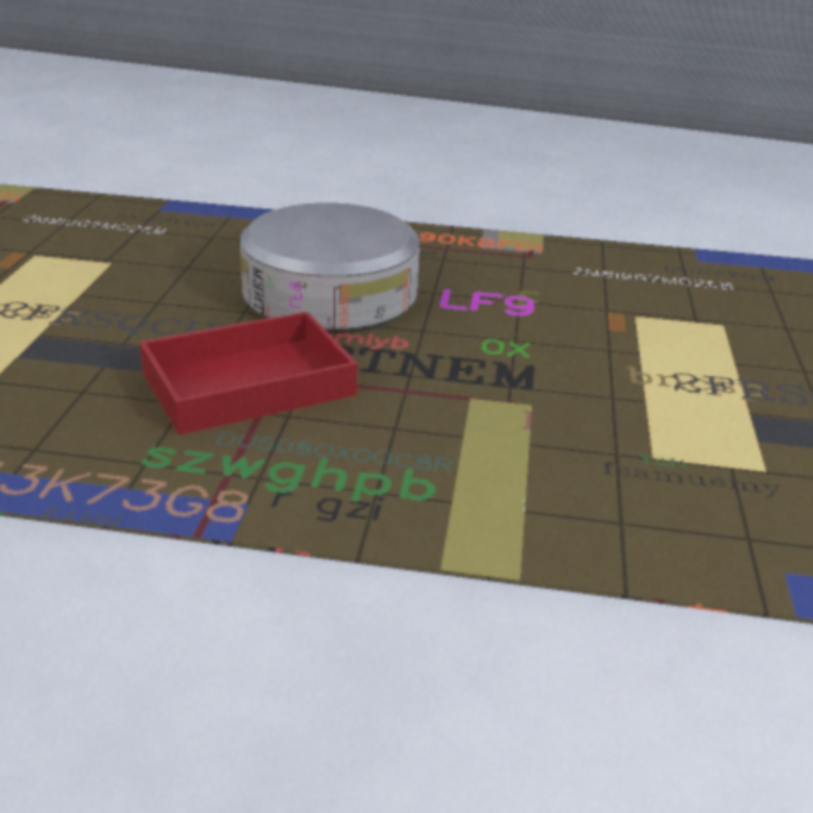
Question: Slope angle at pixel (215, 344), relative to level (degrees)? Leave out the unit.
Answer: 90

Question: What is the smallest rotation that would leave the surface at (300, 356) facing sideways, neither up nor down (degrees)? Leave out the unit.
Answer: 90

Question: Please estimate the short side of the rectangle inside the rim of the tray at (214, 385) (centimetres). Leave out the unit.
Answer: 4.8

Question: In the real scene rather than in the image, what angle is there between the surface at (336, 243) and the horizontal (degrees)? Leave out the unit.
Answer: 0

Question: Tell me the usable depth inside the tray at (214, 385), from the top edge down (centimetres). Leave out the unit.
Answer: 1.3

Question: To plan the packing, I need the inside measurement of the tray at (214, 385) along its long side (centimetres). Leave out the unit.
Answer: 7.1

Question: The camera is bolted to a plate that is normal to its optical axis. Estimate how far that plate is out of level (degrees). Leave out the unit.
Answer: 59

